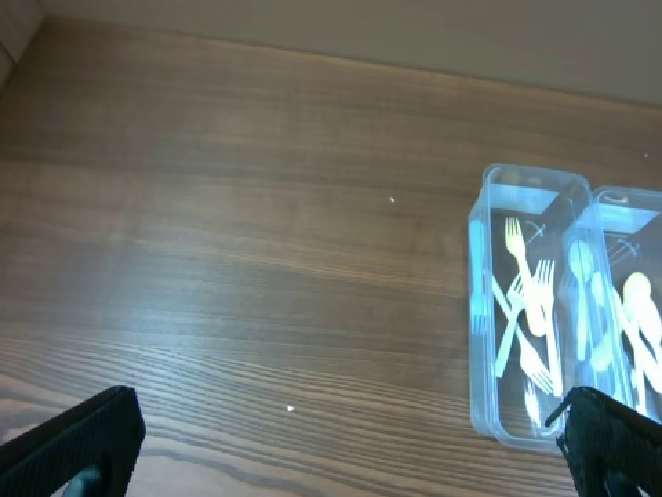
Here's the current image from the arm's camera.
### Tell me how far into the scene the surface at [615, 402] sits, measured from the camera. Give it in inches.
It's about 3.1 in away.

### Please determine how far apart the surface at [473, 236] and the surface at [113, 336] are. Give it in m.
Roughly 0.460 m.

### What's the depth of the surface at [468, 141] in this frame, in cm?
The camera is 66.5 cm from the surface at [468, 141].

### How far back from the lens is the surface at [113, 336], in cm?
About 53.6 cm.

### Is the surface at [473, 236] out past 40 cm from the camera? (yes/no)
yes

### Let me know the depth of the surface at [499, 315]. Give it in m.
Depth: 0.552 m.

